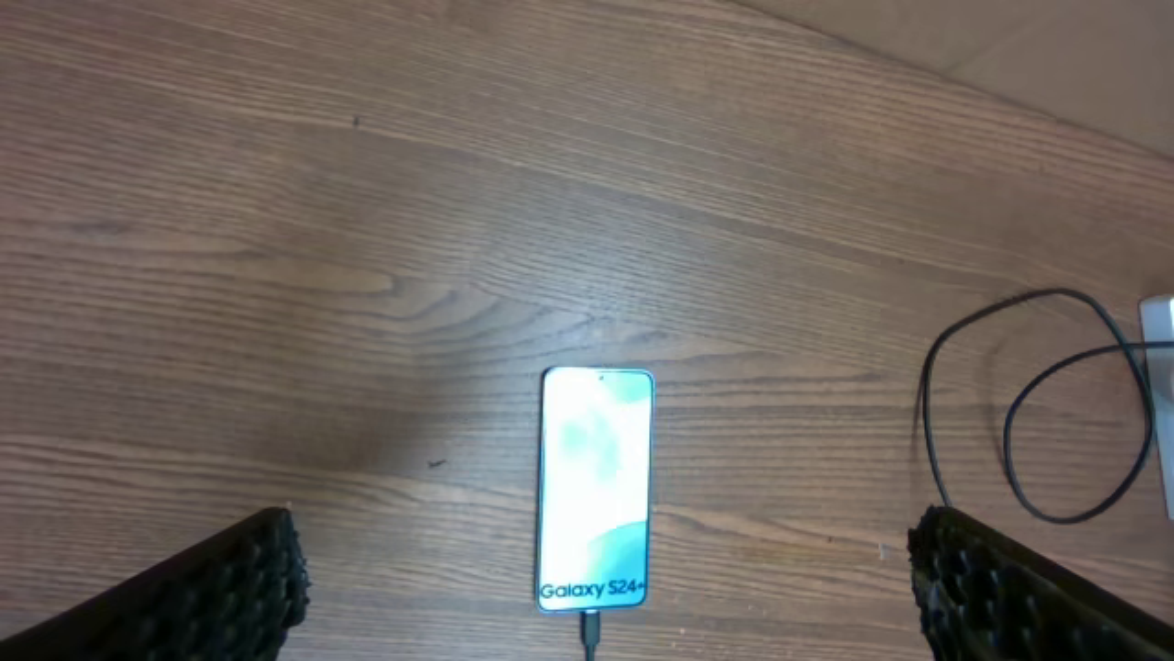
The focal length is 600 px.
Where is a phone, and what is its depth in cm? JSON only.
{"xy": [597, 401], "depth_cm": 39.2}
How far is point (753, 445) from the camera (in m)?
0.432
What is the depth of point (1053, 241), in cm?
51.7
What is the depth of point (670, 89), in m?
0.426
